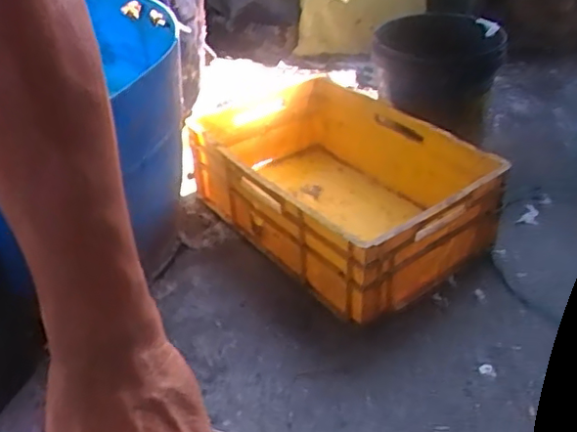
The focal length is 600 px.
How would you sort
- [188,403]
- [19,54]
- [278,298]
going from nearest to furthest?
[19,54] → [188,403] → [278,298]

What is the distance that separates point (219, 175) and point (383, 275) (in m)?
0.460

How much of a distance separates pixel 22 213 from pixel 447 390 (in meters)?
0.793

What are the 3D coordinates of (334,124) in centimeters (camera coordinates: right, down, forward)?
(11.2, -22.0, 145.1)

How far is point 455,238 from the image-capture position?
3.659ft

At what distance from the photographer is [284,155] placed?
1511mm

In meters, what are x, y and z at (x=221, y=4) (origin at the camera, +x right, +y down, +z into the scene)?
(-0.234, -0.738, 2.102)

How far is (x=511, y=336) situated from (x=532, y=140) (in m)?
0.663

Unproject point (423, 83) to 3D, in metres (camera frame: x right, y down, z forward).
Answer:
(0.296, -0.289, 1.316)

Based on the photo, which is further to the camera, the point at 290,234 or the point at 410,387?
the point at 290,234

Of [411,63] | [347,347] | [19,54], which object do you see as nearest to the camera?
[19,54]

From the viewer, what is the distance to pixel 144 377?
328 millimetres

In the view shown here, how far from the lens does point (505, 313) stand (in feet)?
3.460

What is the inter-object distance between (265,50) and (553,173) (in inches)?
43.62

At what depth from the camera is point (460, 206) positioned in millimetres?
1075

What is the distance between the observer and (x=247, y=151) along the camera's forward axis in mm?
1482

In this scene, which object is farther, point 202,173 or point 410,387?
point 202,173

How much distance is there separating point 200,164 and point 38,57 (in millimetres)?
1110

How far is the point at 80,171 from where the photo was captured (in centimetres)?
30.4

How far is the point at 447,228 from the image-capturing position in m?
1.088

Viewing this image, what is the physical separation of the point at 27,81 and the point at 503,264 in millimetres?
1079

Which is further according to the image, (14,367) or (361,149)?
(361,149)

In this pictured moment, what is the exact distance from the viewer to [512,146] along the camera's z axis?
59.50 inches
